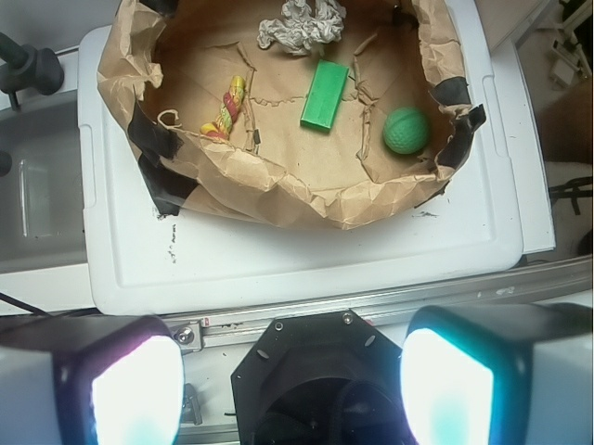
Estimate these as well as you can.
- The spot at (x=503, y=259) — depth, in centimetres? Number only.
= 27.7
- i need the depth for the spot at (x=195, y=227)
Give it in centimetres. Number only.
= 28.7
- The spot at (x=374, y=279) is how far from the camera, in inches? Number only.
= 11.0
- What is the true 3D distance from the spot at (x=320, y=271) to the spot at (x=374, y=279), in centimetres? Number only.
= 5.0
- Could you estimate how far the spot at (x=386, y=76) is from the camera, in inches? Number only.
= 11.1
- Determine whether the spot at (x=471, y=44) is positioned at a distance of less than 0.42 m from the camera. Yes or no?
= yes
